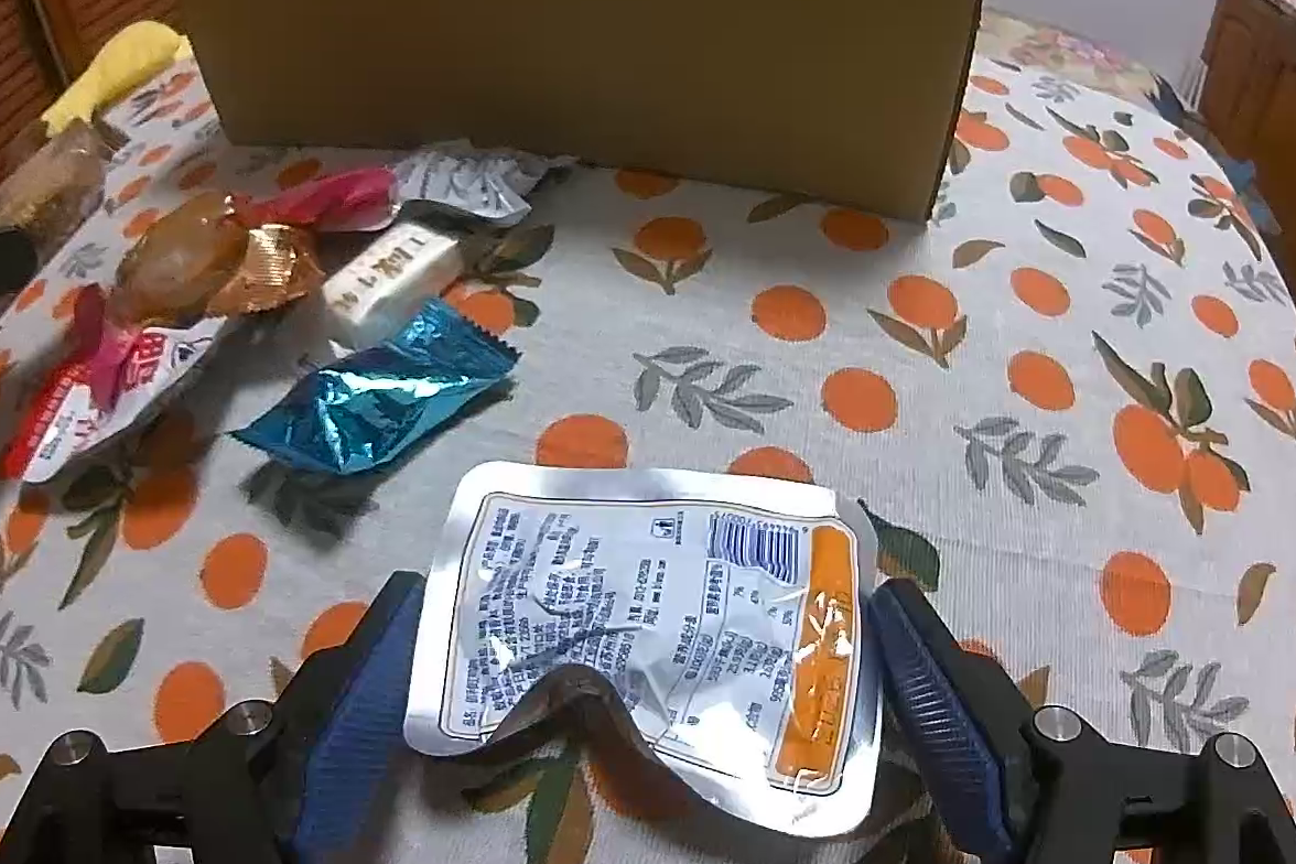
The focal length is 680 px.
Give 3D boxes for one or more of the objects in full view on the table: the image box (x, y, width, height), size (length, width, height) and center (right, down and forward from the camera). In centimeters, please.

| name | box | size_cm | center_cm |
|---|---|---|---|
| blue foil candy | [233, 299, 286, 177] | [6.1, 3.2, 2.1] | [-6.2, -0.8, 14.8] |

